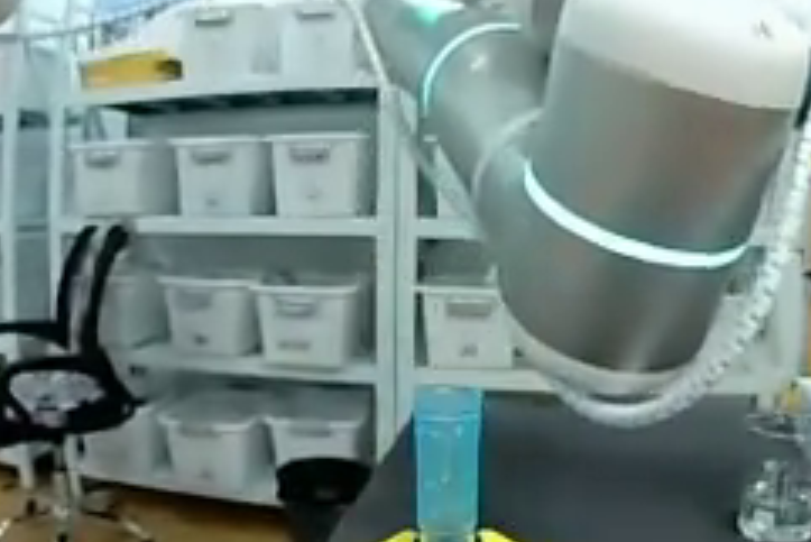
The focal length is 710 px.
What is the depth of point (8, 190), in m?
2.081
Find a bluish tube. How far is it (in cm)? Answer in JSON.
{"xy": [449, 540], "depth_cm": 11.3}
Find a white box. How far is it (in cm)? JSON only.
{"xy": [321, 170], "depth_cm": 197.2}
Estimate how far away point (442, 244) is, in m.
2.295
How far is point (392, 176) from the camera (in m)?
1.945
